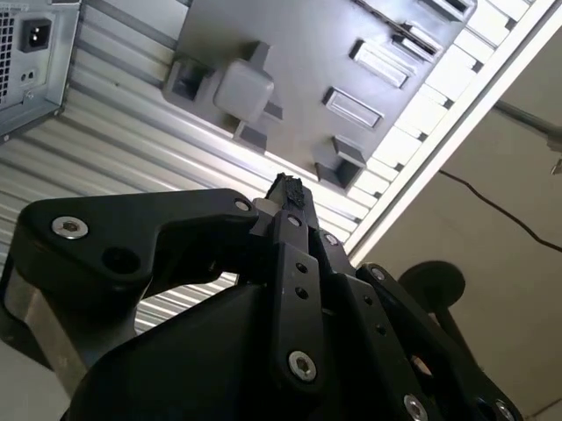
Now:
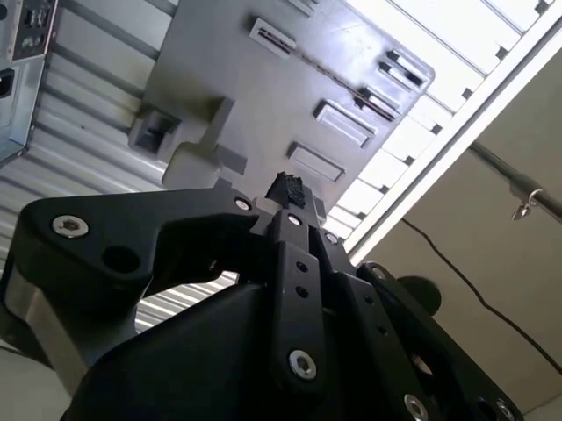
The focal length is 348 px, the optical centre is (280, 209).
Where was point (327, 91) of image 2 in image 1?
[364, 29]
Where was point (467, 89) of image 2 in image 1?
[511, 19]
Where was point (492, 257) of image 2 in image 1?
[517, 237]
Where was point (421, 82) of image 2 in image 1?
[464, 7]
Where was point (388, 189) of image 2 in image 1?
[426, 135]
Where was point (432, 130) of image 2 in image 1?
[472, 68]
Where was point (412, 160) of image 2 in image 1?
[451, 102]
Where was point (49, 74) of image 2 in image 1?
[83, 29]
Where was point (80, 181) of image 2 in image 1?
[114, 142]
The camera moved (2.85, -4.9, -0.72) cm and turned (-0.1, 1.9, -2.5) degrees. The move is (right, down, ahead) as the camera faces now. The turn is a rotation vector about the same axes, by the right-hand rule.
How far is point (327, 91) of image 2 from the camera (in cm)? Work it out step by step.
In image 1: (364, 29)
Lens distortion: small
Corrected for the turn = (364, 29) rotated by (0.1, -1.9, 2.5) degrees = (360, 33)
Disparity in y = 33 - 91 = -58 px
Pixels from centre = 33 - 209 = -176 px
Depth = (focal length * move down - pixels from centre * move ahead) / disparity = (348 * (-4.9) - (-176) * (-0.72)) / (-58) = (-1705.2 - 126.72) / (-58) = -1831.92 / (-58) = 31.6 cm
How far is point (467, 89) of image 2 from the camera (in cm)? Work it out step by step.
In image 1: (511, 19)
Lens distortion: small
Corrected for the turn = (511, 19) rotated by (0.1, -1.9, 2.5) degrees = (503, 32)
Disparity in y = 32 - 89 = -57 px
Pixels from centre = 32 - 209 = -177 px
Depth = (focal length * move down - pixels from centre * move ahead) / disparity = (348 * (-4.9) - (-177) * (-0.72)) / (-57) = (-1705.2 - 127.44) / (-57) = -1832.64 / (-57) = 32.2 cm
